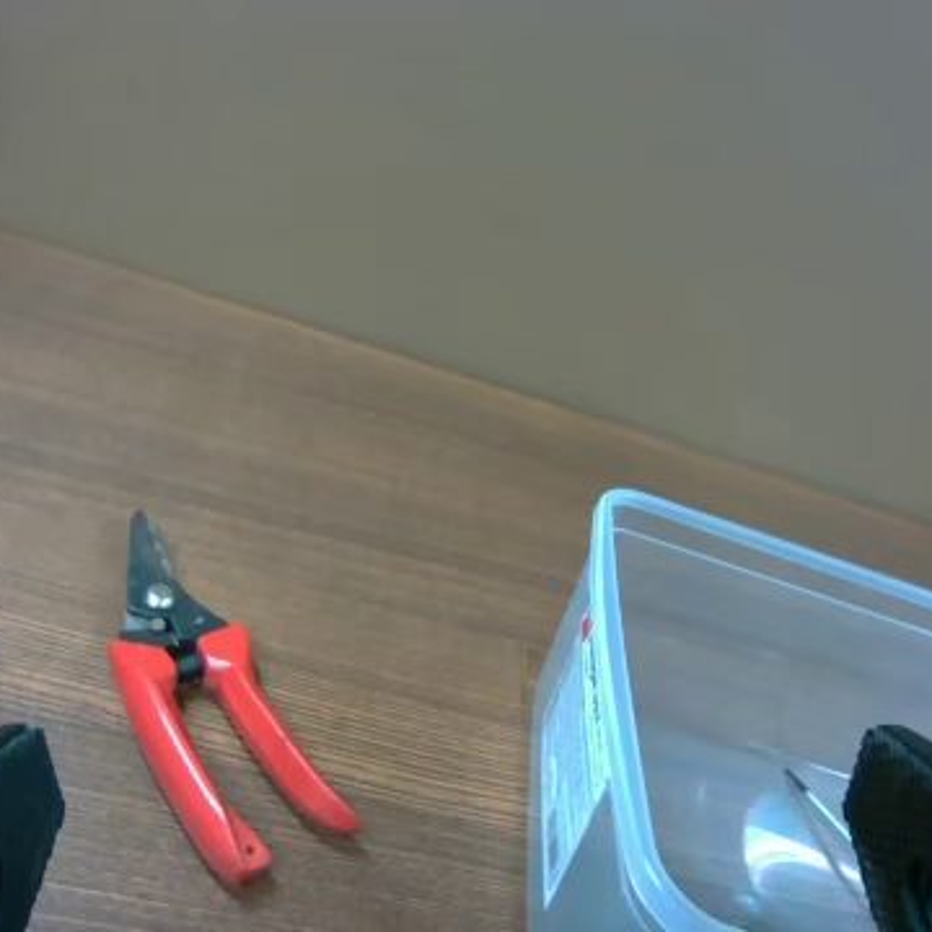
remaining end effector advance to the red-handled pliers	0.18 m.
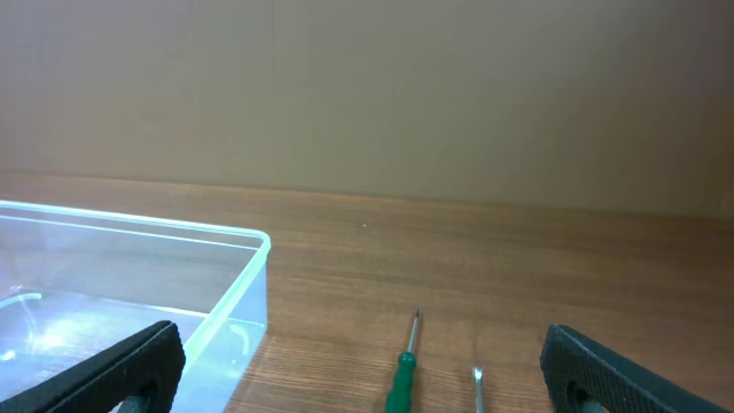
remaining end effector advance to the container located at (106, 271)	0.23 m.
